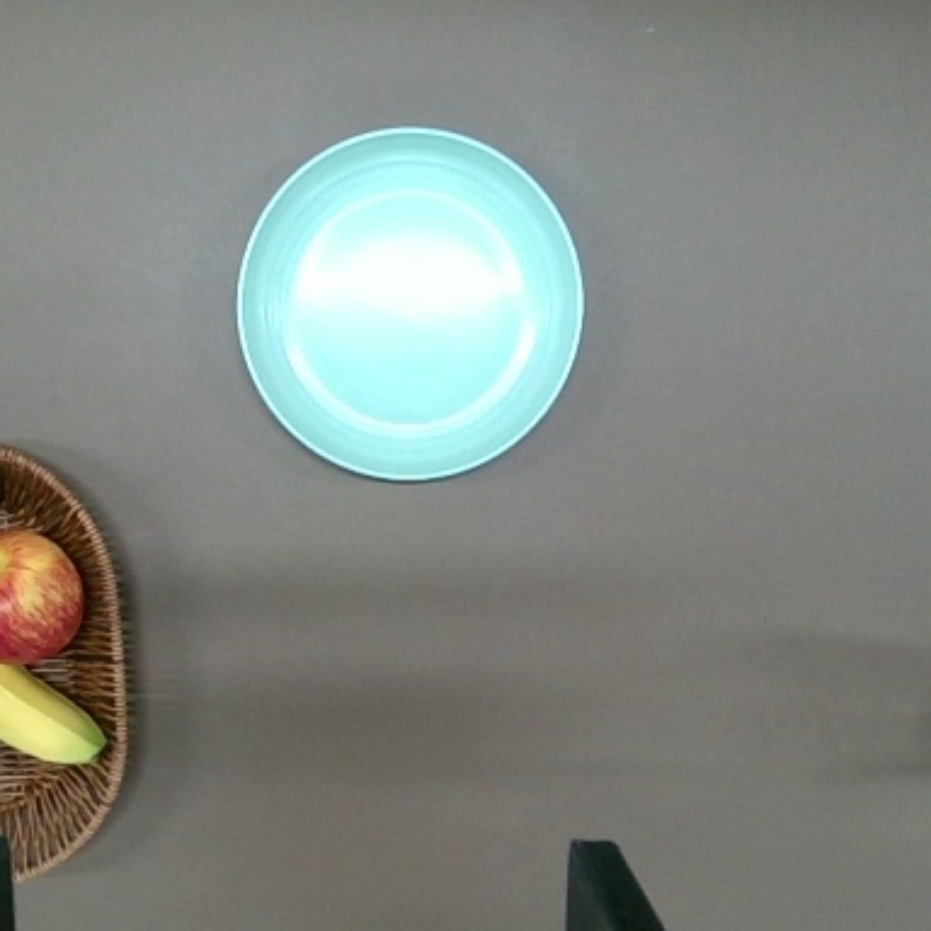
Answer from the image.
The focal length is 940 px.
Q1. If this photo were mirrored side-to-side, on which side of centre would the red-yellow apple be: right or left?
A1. Right.

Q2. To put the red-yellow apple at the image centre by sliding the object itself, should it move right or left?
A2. Right.

